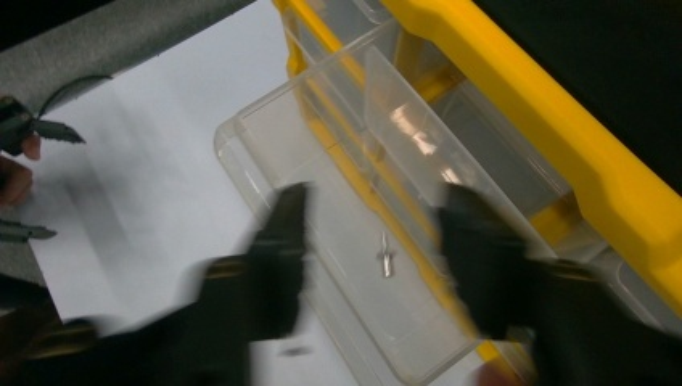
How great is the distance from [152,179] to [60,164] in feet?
0.420

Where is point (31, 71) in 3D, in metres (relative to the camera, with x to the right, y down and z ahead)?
(-1.088, -0.426, 1.224)

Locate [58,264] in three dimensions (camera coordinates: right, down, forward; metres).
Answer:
(-0.339, 0.087, 0.418)

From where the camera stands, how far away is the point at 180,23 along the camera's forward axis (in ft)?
4.128

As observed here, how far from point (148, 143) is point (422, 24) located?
43.1 centimetres

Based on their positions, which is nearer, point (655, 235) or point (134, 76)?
point (655, 235)

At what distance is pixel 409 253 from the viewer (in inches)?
15.39

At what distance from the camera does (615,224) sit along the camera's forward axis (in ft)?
0.353

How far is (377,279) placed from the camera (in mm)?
403

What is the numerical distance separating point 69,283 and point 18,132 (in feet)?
0.601

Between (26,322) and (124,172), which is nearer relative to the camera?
(124,172)

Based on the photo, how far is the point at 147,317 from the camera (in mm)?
397

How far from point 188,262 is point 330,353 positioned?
0.195 m

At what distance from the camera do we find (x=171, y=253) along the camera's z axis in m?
0.418

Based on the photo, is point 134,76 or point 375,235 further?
point 134,76

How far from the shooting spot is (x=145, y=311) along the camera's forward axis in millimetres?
400

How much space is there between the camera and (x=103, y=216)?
1.423 ft

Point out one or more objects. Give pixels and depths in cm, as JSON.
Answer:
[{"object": "drawer", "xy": [338, 234], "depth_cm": 42.0}]
